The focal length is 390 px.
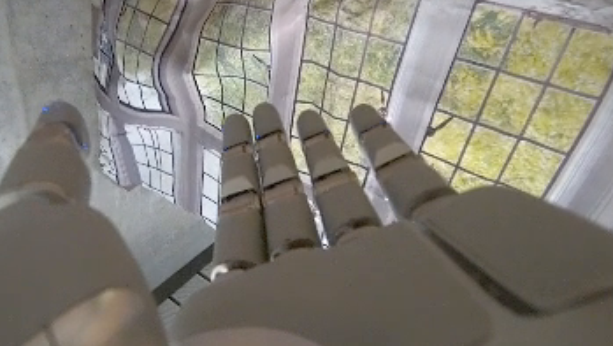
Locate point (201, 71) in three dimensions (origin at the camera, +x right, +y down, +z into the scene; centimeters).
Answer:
(-21.2, -18.8, 75.1)

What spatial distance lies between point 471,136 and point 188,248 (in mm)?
1539

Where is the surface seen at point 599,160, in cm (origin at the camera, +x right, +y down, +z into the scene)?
(35.2, -1.5, 55.5)

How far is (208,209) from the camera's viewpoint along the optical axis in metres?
0.986

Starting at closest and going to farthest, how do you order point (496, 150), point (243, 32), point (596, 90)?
point (596, 90), point (496, 150), point (243, 32)

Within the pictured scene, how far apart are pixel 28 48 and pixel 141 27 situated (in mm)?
325

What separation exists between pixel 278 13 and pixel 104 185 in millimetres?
916

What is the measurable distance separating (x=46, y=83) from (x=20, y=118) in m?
0.108

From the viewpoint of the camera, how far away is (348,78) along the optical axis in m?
0.645

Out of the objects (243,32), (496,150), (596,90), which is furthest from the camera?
(243,32)

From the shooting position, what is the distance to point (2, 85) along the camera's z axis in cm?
83.1

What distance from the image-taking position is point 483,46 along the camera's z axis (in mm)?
557

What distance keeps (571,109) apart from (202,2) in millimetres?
619

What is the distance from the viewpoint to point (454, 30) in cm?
56.1

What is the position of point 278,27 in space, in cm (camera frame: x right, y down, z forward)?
(-5.1, -22.6, 65.4)

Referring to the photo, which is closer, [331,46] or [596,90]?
[596,90]

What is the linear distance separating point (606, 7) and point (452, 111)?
18.5cm

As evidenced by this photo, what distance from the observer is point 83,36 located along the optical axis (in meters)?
0.973

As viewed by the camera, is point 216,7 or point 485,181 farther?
point 216,7

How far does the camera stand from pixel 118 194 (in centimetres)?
130.3

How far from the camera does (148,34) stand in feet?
2.625

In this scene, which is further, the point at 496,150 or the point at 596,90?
the point at 496,150

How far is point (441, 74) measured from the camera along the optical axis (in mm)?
586
